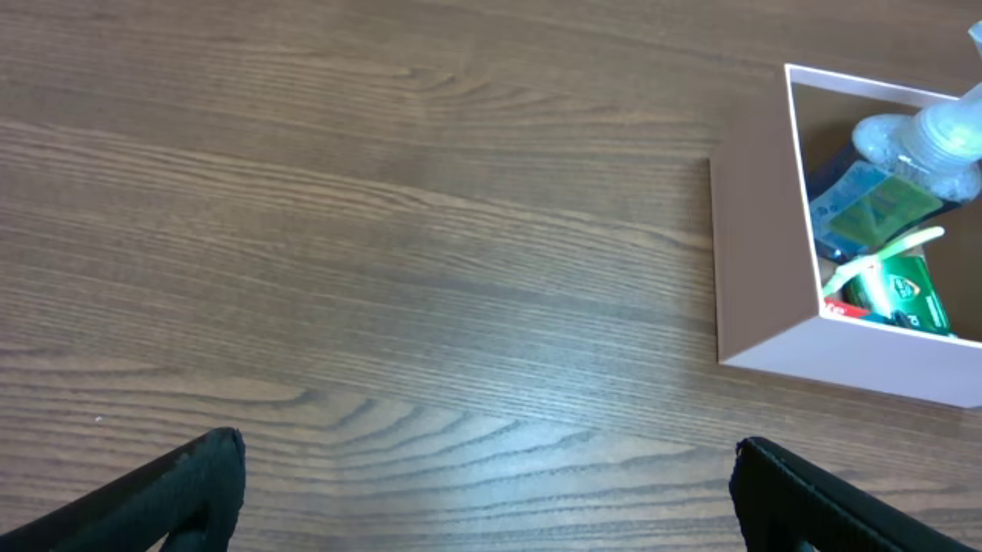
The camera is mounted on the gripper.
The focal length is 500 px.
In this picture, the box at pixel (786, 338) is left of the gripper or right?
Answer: Right!
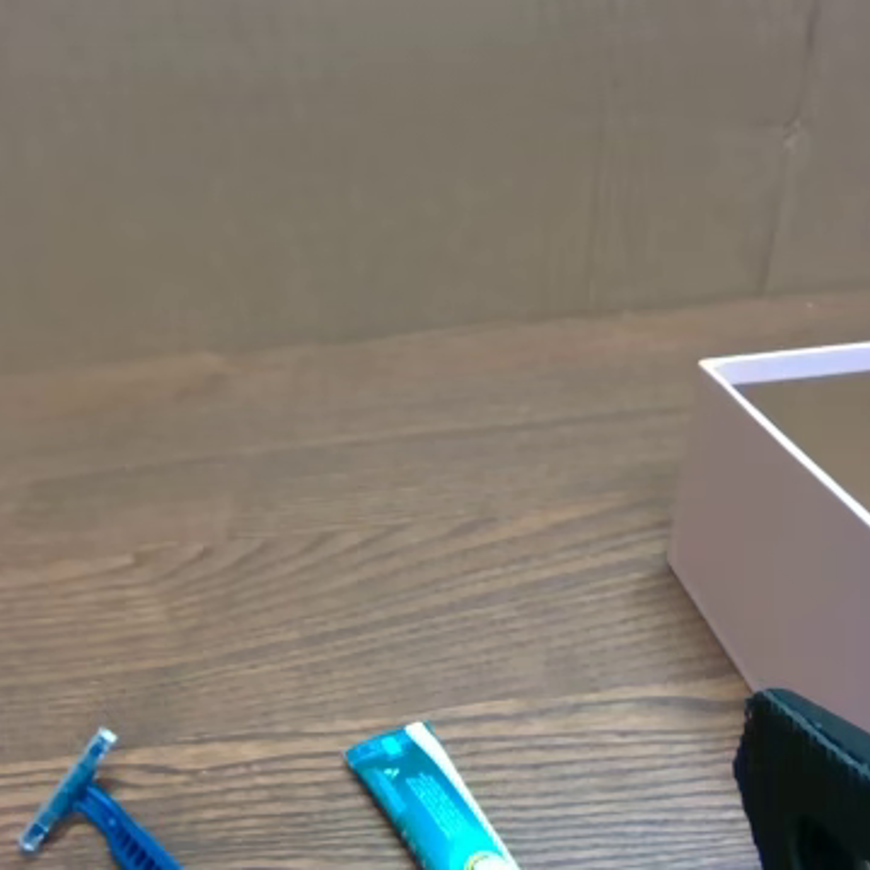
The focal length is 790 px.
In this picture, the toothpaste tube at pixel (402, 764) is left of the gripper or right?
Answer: Right!
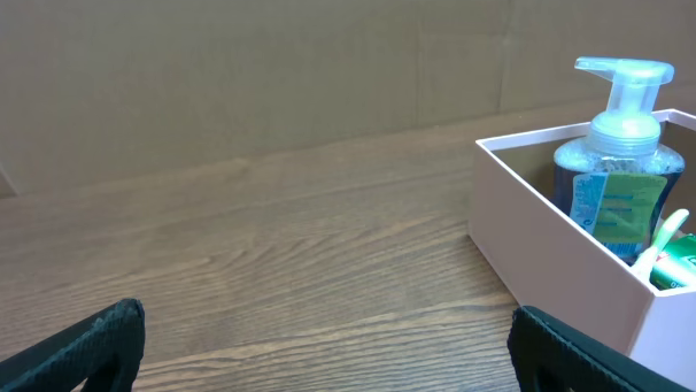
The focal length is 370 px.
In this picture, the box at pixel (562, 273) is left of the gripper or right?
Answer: Right!
